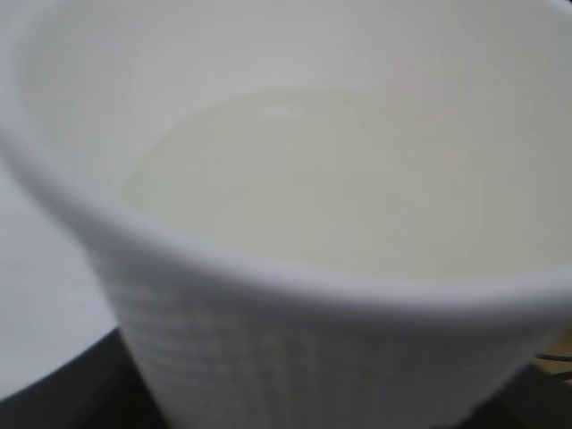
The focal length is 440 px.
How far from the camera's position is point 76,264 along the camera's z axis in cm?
33.5

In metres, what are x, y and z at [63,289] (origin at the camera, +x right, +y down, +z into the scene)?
(-0.158, 0.063, 0.314)

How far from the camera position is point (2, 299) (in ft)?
0.999

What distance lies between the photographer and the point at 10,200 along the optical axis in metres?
0.395

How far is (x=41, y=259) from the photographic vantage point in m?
0.337

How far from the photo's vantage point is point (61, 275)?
324 mm

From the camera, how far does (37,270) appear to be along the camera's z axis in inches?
12.88

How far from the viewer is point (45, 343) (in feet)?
0.912

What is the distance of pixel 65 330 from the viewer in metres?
0.286

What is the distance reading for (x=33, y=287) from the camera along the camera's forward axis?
12.38 inches
